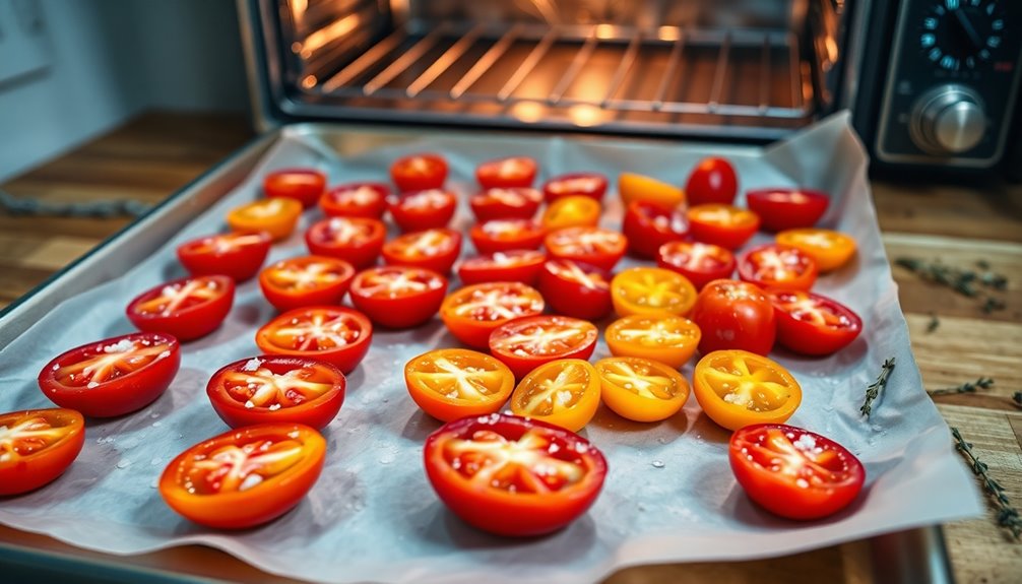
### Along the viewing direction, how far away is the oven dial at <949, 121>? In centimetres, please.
70.7

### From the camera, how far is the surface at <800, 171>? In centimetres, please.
74.0

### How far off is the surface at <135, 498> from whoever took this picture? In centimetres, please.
52.2

